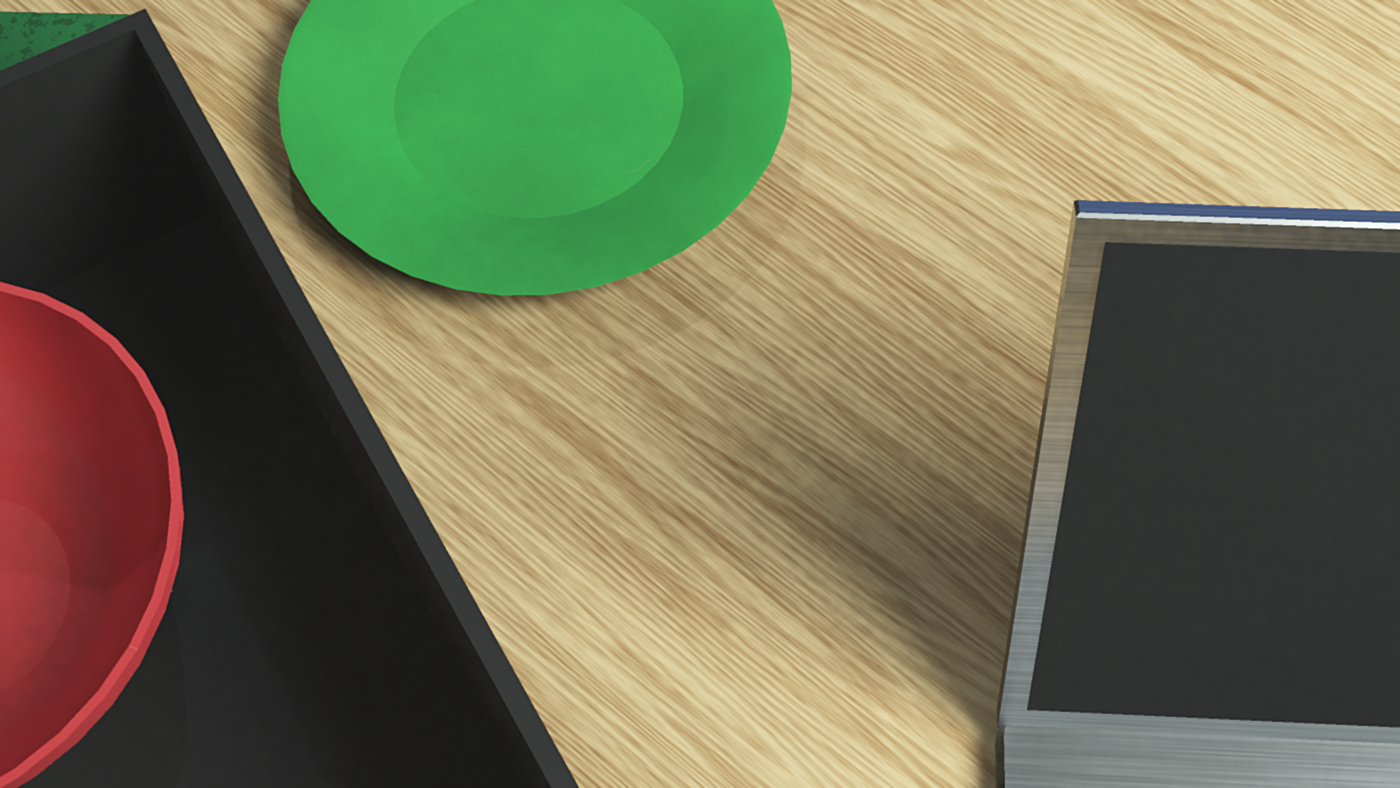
Query: Between the plate at x=532, y=131 and the spot at x=388, y=498, how far is it in millimeters?
Result: about 242 millimeters
Query: Between the spot at x=337, y=184 and the spot at x=127, y=158, how far is it in millimeters?
Result: about 85 millimeters
Query: Between the spot at x=409, y=161 and the spot at x=98, y=25, how far is it in millimeters?
Result: about 139 millimeters
Query: Between the spot at x=22, y=525 and the spot at x=37, y=281, how far is it in millimeters?
Result: about 158 millimeters
Query: distance camera the plate at x=532, y=131
Use millimeters.
Result: about 819 millimeters
Query: Out of the spot at x=127, y=158 and the spot at x=388, y=498, which one is the farther away?
Result: the spot at x=127, y=158
